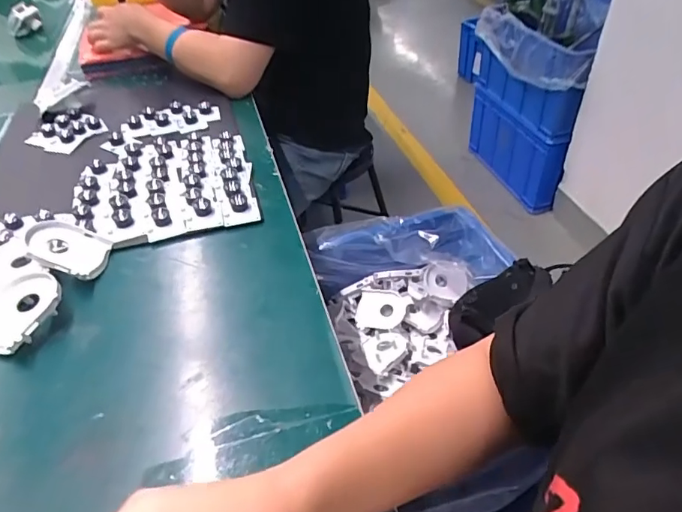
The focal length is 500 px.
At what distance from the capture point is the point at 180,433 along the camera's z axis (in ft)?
1.342

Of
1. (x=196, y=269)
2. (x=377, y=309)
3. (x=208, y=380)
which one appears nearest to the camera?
(x=208, y=380)

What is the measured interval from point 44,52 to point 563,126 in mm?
1363

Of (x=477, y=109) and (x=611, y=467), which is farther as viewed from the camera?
(x=477, y=109)

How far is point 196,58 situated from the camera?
3.022 feet

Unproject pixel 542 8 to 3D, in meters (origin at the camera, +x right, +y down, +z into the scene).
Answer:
(0.571, -0.701, 1.408)

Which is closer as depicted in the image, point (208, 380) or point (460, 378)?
point (460, 378)

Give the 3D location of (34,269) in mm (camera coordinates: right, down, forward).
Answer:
(-315, 14, 514)

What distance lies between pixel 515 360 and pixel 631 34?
103.0cm

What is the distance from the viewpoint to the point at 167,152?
28.37 inches

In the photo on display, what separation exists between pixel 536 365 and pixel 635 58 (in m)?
1.055

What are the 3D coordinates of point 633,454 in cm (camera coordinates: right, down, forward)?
(12.9, 8.7, 21.7)

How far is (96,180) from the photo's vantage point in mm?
666

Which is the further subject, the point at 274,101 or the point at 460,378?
the point at 274,101

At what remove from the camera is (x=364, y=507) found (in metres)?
0.291

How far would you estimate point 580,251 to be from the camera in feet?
5.363

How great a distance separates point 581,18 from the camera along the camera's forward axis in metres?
1.415

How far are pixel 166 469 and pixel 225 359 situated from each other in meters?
0.112

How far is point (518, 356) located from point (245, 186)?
42.8 centimetres

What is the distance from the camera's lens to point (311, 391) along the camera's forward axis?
431 millimetres

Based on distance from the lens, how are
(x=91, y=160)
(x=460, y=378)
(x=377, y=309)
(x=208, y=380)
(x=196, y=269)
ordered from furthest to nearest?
(x=377, y=309) > (x=91, y=160) > (x=196, y=269) > (x=208, y=380) > (x=460, y=378)

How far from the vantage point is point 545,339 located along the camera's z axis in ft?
1.075

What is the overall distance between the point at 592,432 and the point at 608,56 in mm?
1127
